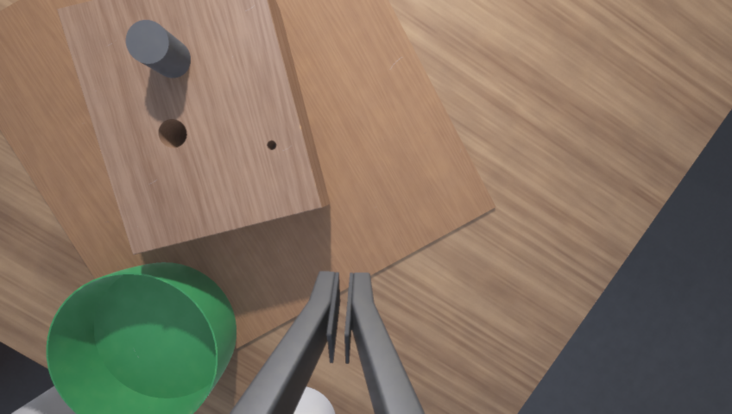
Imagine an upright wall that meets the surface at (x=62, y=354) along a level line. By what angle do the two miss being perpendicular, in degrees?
approximately 89 degrees

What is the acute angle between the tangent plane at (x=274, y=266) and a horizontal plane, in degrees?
approximately 0 degrees

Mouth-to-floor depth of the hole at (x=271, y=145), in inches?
approximately 0.5 inches

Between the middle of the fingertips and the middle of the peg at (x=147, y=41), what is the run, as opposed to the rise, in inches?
approximately 6.9 inches

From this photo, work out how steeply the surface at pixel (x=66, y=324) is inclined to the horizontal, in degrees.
approximately 89 degrees

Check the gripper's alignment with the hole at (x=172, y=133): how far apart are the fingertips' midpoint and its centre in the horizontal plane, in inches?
approximately 5.7 inches

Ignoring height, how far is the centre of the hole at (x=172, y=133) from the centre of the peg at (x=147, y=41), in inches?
approximately 1.9 inches

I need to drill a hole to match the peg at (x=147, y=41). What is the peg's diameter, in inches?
approximately 1.0 inches

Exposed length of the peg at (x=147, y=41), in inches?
approximately 0.8 inches

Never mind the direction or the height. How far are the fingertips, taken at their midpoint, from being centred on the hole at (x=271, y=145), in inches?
approximately 3.7 inches

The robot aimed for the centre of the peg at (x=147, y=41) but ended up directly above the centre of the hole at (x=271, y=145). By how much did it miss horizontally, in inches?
approximately 3.3 inches

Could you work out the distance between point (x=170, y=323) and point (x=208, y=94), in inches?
approximately 7.6 inches

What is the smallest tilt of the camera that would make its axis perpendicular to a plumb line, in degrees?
approximately 86 degrees

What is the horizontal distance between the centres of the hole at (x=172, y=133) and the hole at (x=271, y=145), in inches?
approximately 2.5 inches

